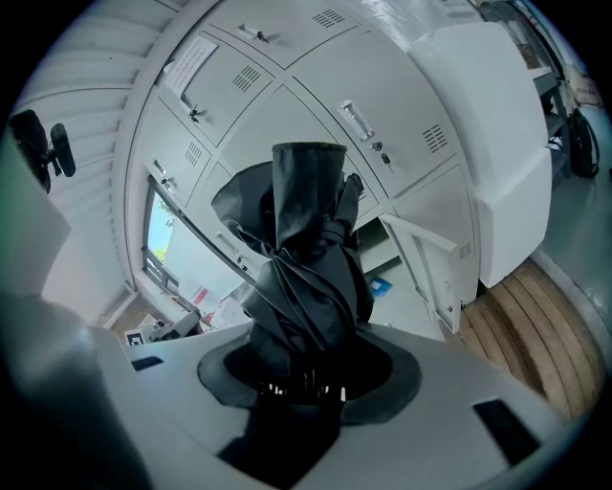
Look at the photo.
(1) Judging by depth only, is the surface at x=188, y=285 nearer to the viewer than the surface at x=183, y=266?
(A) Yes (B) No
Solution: A
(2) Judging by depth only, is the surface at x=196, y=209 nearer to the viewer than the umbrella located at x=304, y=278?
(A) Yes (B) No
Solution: B
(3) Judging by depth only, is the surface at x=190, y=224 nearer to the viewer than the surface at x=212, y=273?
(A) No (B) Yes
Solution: B
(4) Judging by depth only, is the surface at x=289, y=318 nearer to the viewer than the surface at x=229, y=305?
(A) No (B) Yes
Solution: B
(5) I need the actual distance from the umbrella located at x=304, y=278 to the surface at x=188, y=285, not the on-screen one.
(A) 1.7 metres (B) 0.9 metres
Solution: A
